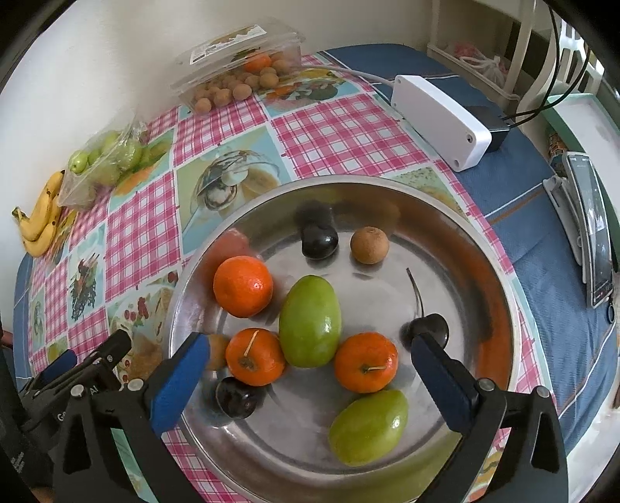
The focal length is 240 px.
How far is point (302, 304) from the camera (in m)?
0.129
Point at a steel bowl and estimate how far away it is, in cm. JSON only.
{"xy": [500, 310], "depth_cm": 11.2}
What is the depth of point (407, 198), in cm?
14.2
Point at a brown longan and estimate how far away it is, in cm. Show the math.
Pixel: (369, 245)
Edges: (370, 226), (370, 266)
Size in pixels = 266 - 226 = 40 px
Physical size ≈ 2.6 cm
Distance = focal length × physical size / size in pixels = 240 × 2.6 / 40 = 15.6 cm
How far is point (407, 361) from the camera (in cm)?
13.8
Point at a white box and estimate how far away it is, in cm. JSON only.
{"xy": [440, 116], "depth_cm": 15.7}
